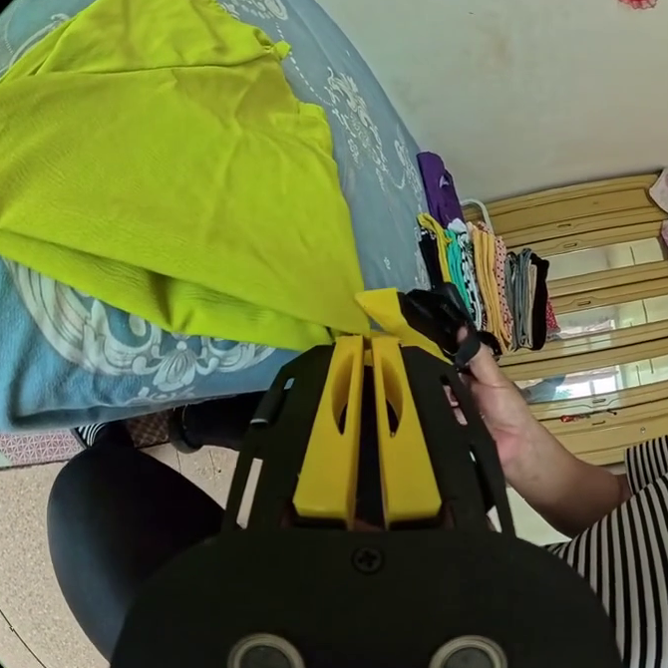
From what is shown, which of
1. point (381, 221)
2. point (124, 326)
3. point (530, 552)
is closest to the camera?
point (530, 552)

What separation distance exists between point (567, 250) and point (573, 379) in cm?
80.7

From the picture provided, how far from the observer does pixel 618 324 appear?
1.11 m

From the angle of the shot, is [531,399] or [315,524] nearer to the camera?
[315,524]

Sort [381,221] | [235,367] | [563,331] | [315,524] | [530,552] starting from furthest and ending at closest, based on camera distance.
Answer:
[563,331]
[381,221]
[235,367]
[315,524]
[530,552]

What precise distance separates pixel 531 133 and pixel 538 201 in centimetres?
58.4

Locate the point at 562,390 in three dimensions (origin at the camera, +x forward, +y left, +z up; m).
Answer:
(1.335, -1.403, -0.336)

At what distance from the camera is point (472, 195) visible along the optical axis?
159.7 centimetres

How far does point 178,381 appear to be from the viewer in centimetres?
17.7

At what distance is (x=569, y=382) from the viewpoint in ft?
4.30

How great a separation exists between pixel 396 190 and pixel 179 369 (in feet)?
2.27

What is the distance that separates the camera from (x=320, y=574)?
0.139ft

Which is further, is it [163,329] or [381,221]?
[381,221]

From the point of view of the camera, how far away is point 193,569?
1.68 inches

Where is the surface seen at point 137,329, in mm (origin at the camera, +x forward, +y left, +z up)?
(139, 112, 4)

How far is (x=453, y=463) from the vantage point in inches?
2.61

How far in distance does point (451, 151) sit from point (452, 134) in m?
0.13

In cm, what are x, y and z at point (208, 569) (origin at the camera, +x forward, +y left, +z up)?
(4.3, 2.8, -4.8)

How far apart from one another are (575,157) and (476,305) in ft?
4.76

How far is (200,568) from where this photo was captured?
4.3 cm

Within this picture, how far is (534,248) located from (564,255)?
20.3cm

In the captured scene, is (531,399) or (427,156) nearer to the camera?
(427,156)

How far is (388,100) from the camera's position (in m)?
0.85
